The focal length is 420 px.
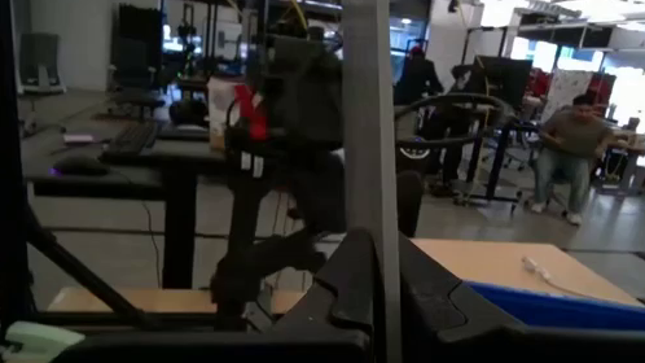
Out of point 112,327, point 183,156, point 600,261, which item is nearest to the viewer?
point 112,327

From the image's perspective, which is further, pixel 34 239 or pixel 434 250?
pixel 434 250

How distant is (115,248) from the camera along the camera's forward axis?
2.530 meters

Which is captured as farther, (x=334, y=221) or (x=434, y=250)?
(x=434, y=250)

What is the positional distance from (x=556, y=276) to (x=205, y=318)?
104.5 cm

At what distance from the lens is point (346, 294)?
6.9 centimetres

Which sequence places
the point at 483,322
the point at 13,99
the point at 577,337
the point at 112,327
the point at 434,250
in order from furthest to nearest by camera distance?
the point at 434,250
the point at 112,327
the point at 13,99
the point at 483,322
the point at 577,337

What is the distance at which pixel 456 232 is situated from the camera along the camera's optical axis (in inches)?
132.73

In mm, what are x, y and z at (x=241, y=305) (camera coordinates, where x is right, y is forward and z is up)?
(-154, 809, -237)

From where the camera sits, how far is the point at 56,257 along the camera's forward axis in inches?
27.78

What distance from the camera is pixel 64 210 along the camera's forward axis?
9.540 feet

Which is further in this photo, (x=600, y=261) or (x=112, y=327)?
(x=600, y=261)

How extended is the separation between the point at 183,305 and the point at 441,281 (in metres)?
0.914

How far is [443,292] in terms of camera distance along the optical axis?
0.229 feet

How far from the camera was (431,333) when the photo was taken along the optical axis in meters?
0.062

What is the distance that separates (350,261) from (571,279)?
4.702 feet

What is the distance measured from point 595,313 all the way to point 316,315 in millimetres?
748

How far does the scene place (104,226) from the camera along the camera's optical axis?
2.784 m

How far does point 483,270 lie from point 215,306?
79.1 cm

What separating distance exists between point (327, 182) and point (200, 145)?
0.837 m

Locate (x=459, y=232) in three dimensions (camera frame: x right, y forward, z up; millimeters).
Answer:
(1109, 3379, -415)

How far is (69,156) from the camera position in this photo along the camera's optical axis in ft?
3.609

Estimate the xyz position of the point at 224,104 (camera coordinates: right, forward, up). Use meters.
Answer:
(-0.252, 1.087, 0.199)
